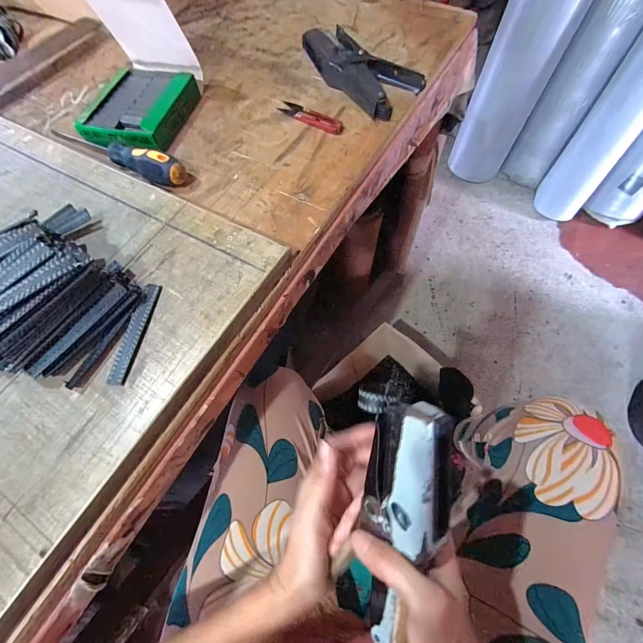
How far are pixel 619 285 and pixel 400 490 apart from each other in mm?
1535

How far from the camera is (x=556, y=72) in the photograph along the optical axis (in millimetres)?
1144

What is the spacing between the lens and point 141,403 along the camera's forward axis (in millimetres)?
252

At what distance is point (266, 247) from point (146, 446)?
0.196m

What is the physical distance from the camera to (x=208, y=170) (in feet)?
1.303

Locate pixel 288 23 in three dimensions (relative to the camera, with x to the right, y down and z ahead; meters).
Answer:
(-0.057, -0.507, 0.555)

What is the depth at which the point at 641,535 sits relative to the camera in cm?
89.7

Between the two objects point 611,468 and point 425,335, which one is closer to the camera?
point 611,468

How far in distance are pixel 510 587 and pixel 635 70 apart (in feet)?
4.800

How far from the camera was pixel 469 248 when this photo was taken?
131.6 centimetres

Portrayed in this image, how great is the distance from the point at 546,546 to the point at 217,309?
1.134 m

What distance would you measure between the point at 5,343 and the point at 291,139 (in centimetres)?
36.2

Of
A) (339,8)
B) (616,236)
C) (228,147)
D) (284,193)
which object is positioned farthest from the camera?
(616,236)

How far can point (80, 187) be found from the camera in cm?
36.2

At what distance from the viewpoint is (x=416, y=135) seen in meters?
0.506

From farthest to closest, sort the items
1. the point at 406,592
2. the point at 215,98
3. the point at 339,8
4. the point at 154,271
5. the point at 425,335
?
the point at 425,335 → the point at 339,8 → the point at 215,98 → the point at 154,271 → the point at 406,592

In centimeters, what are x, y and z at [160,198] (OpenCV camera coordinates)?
(-17.3, -13.1, 35.0)

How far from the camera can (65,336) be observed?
0.260 m

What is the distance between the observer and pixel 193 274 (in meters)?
0.302

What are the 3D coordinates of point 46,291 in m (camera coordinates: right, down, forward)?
(-0.208, -0.023, 0.247)

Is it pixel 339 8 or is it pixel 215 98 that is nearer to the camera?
pixel 215 98

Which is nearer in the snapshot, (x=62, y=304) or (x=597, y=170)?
(x=62, y=304)

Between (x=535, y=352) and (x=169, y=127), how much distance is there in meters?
1.215
